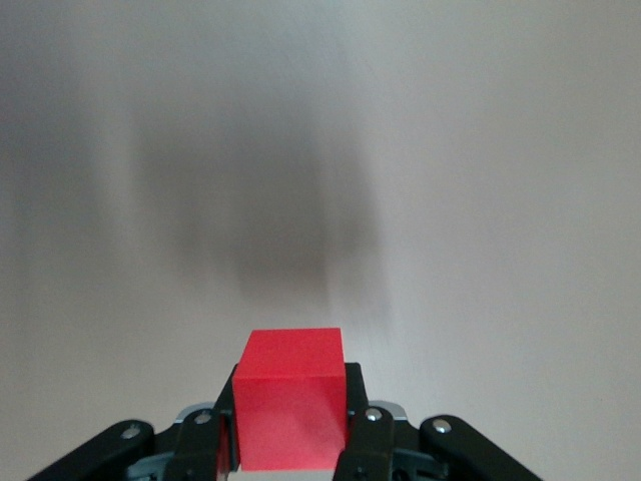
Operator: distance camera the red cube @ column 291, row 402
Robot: The red cube @ column 291, row 402 sits about 120 mm away.
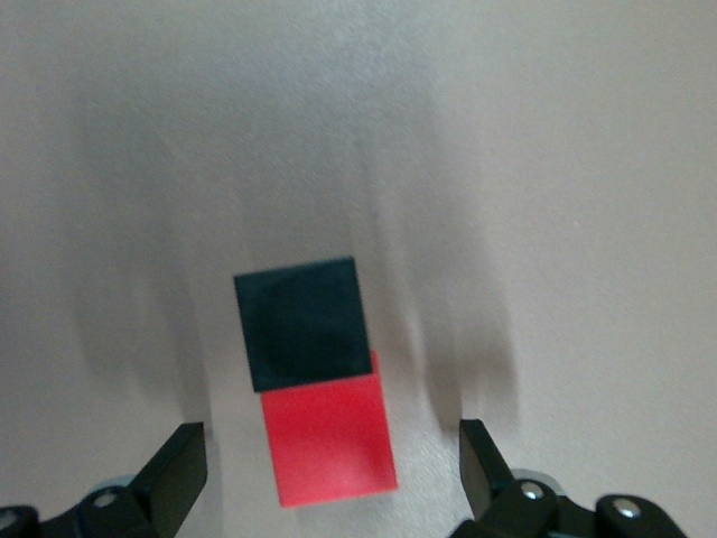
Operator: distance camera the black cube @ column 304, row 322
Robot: The black cube @ column 304, row 322 sits about 131 mm away.
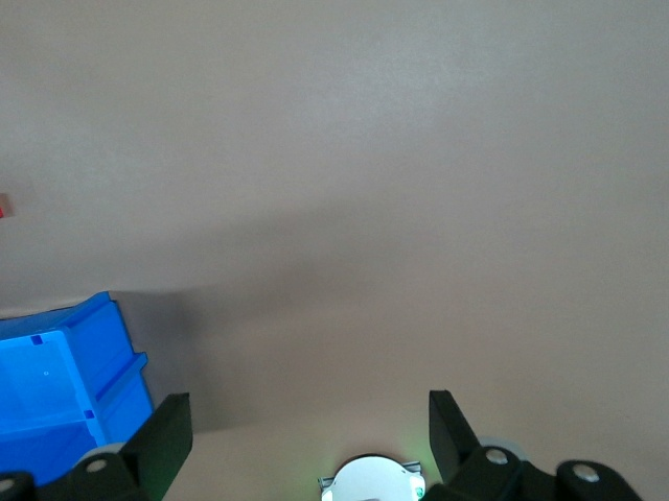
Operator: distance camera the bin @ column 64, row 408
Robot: The bin @ column 64, row 408 sits about 690 mm away.
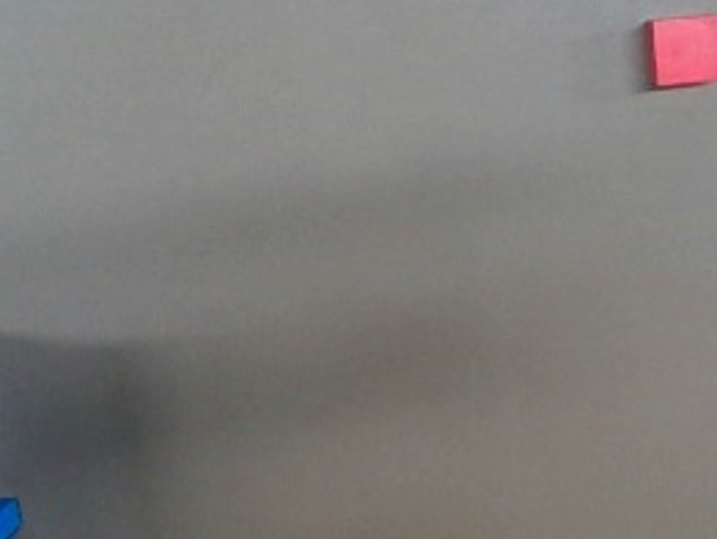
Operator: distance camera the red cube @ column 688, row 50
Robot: The red cube @ column 688, row 50 sits about 540 mm away.
